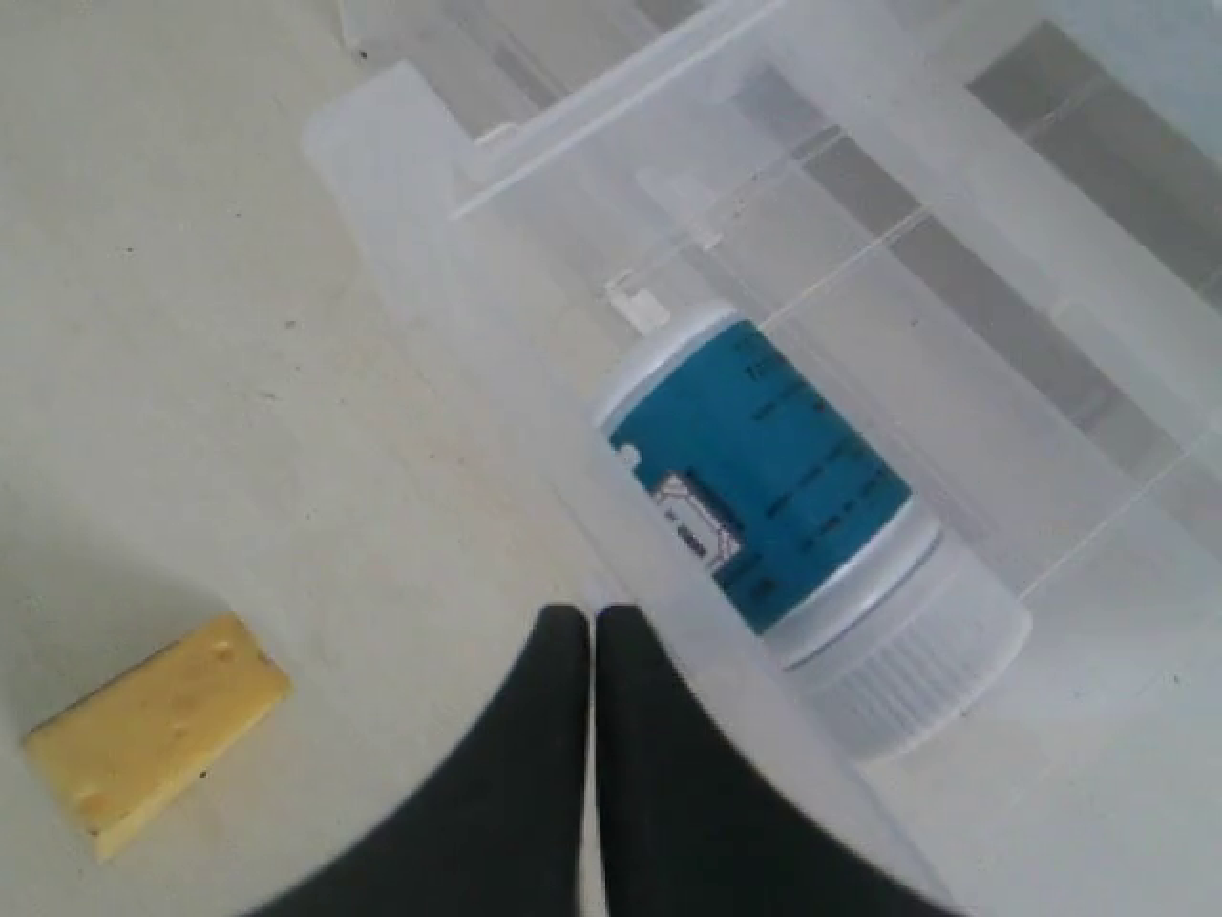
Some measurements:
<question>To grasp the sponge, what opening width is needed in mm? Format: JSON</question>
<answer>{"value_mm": 39}</answer>
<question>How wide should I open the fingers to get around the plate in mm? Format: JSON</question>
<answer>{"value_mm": null}</answer>
